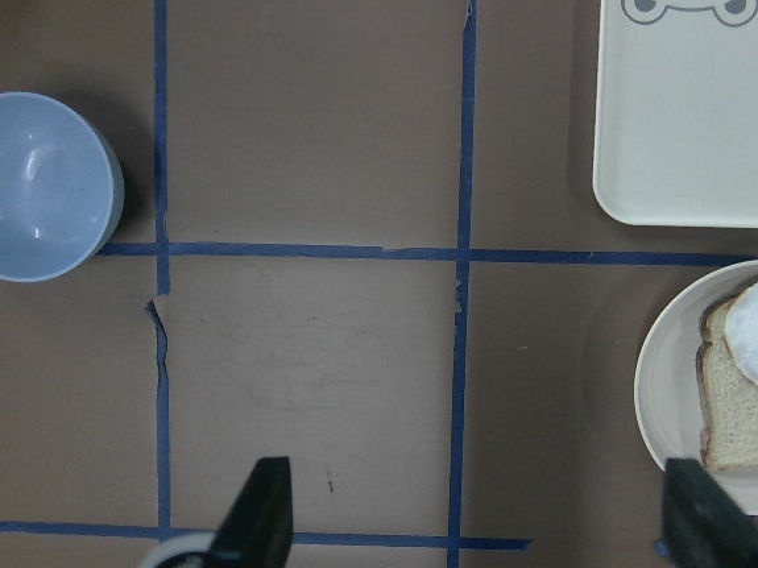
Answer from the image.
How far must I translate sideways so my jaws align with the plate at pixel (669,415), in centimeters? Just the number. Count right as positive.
+17.8
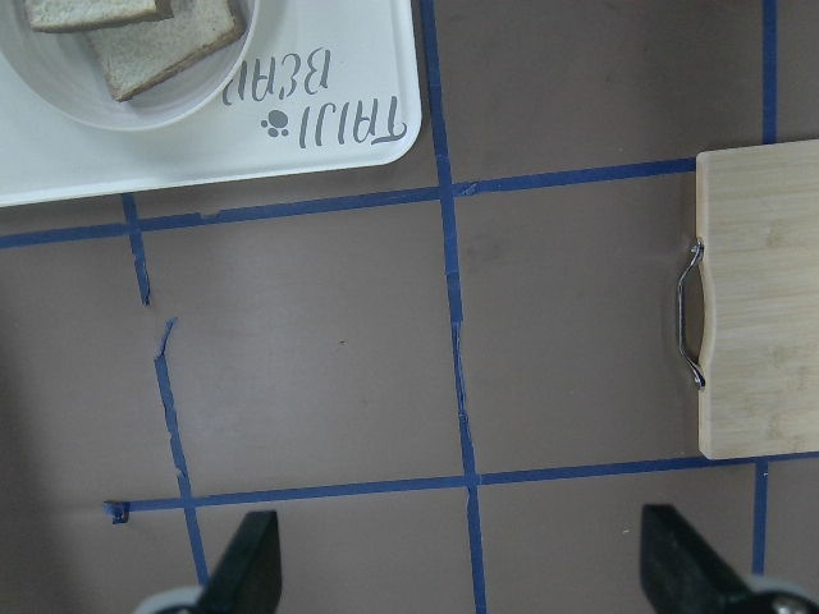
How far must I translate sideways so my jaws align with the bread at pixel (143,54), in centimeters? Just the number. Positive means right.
-20.1
